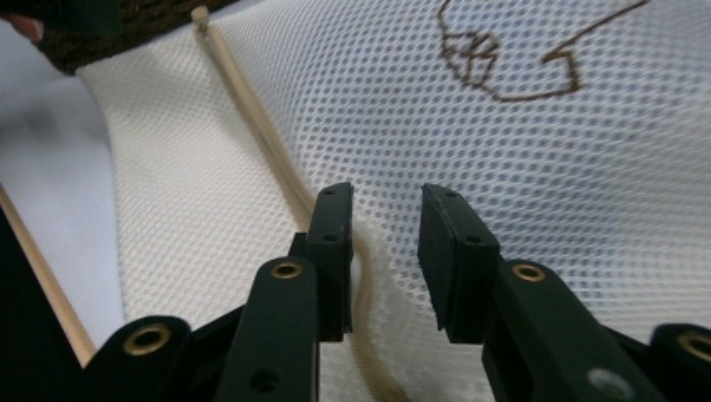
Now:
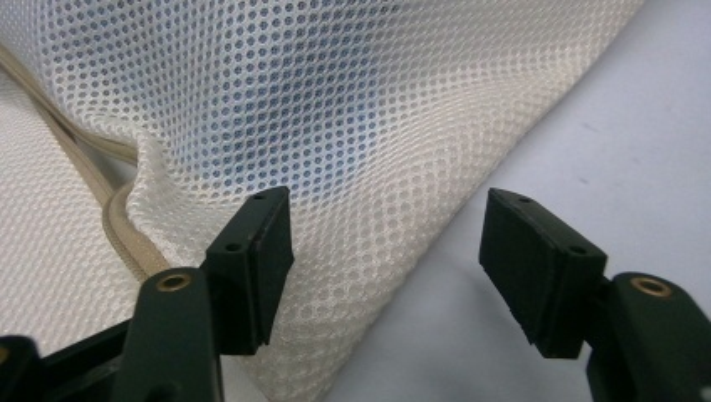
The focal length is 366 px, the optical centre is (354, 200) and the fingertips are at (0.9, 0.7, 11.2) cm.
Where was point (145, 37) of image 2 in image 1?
[405, 134]
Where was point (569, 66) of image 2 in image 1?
out of view
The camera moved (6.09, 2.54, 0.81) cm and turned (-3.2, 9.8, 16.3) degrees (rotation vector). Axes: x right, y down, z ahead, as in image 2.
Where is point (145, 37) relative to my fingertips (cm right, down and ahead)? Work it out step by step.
In image 1: (405, 134)
Lens distortion: small
With the camera's turn undone = (405, 134) rotated by (3.2, -9.8, -16.3) degrees = (320, 110)
Disparity in x = 320 - 145 = 175 px
Pixels from centre = 320 - 354 = -34 px
Depth = (focal length * move right - pixels from centre * move ahead) / disparity = (366 * 6.09 - (-34) * 0.81) / 175 = (2228.94 - (-27.54)) / 175 = 2256.48 / 175 = 12.9 cm
Right of the camera = (x - centre x) * depth / focal length = (145 - 354) * 12.9 / 366 = -7.4 cm
Down from the camera = (y - centre y) * depth / focal length = (37 - 200) * 12.9 / 366 = -5.7 cm
Offset = (right, down, depth) - fingertips = (-7.4, -5.7, 12.9) - (0.9, 0.7, 11.2) = (-8.3, -6.4, 1.7) cm
Is that point where the fingertips would close? no
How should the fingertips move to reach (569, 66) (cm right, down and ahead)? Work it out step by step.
In image 1: out of view, so can't triangulate
Depth: about 13.9 cm
Right of the camera = (x - centre x) * depth / focal length = (569 - 354) * 13.9 / 366 = 8.2 cm
Down from the camera = (y - centre y) * depth / focal length = (66 - 200) * 13.9 / 366 = -5.1 cm
Offset = (right, down, depth) - fingertips = (8.2, -5.1, 13.9) - (0.9, 0.7, 11.2) = (7.3, -5.8, 2.7) cm
Is that point where the fingertips would close? no
